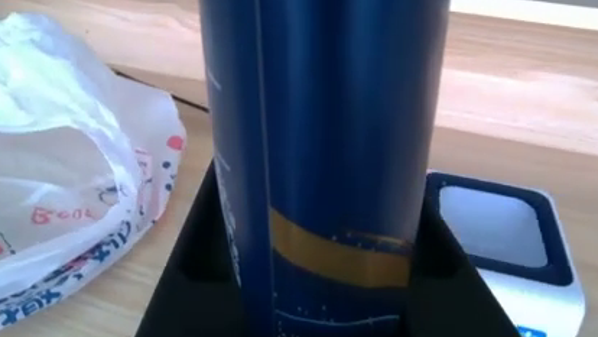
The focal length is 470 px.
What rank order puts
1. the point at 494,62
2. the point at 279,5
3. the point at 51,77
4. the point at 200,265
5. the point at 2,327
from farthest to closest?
1. the point at 494,62
2. the point at 51,77
3. the point at 2,327
4. the point at 200,265
5. the point at 279,5

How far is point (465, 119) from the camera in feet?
1.95

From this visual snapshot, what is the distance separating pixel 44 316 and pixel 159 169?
0.479ft

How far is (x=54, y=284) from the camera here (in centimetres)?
28.8

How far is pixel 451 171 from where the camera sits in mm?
521

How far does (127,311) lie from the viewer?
0.30 m

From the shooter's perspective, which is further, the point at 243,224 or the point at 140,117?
the point at 140,117

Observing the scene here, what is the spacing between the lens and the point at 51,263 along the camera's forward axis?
289 mm

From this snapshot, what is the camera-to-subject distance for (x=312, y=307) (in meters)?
0.07

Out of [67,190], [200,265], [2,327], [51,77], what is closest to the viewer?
[200,265]

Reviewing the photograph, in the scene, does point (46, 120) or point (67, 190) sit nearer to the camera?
point (46, 120)

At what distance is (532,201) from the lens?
35.2 cm

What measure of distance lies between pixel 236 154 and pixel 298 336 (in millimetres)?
28

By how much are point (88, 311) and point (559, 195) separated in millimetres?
451

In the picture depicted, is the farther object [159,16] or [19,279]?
[159,16]

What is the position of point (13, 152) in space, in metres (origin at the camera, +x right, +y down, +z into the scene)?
(-0.272, -0.015, 0.429)

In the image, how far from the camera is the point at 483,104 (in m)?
0.58

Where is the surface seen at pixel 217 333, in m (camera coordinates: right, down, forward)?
(-0.012, 0.024, 0.069)

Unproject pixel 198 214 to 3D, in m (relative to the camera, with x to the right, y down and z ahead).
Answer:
(-0.020, 0.009, 0.092)

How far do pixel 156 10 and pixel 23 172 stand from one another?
1.033 ft

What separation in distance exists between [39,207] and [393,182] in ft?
1.30

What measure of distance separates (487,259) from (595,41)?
348mm

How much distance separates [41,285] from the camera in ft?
0.93
